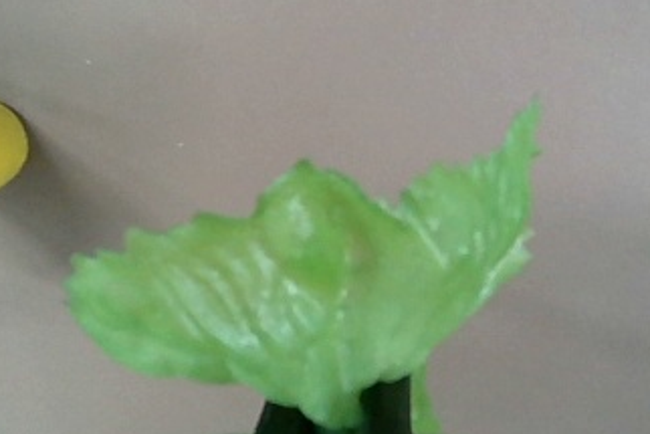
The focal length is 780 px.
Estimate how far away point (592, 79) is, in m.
0.396
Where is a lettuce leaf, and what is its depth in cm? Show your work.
Location: (303, 291)
Endpoints: (136, 371), (530, 212)
Size in the image = sqrt((530 - 136)**2 + (371 - 212)**2) = 425 px
Actual size ~ 8.5 cm
Distance from the camera = focal length * actual size / size in the image = 780 * 8.5 / 425 = 15.6 cm
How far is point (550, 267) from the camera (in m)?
0.415
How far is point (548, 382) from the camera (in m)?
0.428
